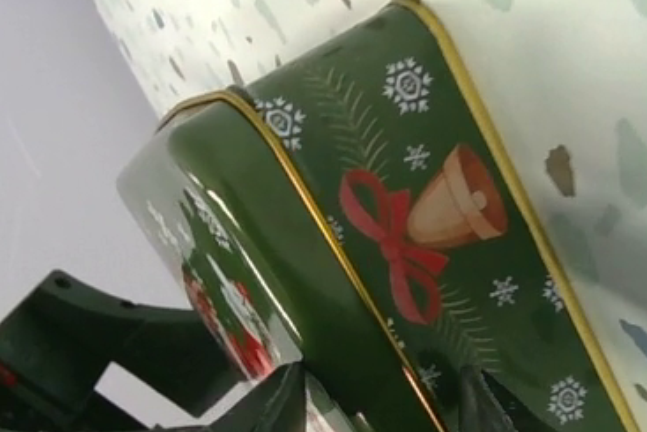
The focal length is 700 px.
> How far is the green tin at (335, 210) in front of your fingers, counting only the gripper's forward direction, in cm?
1.5cm.
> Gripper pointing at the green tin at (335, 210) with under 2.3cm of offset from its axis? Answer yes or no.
No.
